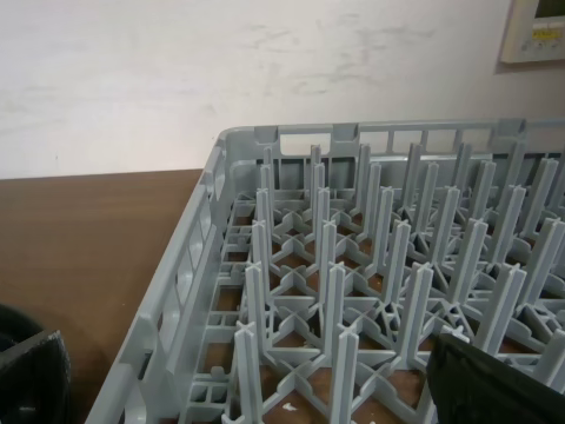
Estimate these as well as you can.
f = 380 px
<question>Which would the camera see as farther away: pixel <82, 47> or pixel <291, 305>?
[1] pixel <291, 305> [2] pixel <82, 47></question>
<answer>[2]</answer>
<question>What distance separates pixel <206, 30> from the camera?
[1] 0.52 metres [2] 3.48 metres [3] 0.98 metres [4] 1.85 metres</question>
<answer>[1]</answer>
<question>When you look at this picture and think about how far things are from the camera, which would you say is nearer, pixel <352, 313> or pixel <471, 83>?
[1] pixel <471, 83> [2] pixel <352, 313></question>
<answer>[2]</answer>
